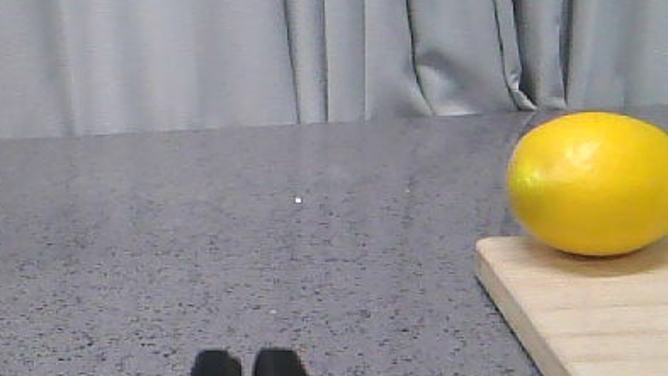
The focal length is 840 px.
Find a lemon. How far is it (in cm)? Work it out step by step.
Position in the image: (599, 181)
Opposite edges: (599, 113), (599, 256)
Size in the image = 256 − 113 = 143 px
Physical size ≈ 6.3 cm
Depth = focal length × physical size / size in the image = 840 × 6.3 / 143 = 37.0 cm
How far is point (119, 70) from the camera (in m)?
0.726
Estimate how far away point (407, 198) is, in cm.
53.3
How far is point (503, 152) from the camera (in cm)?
62.0
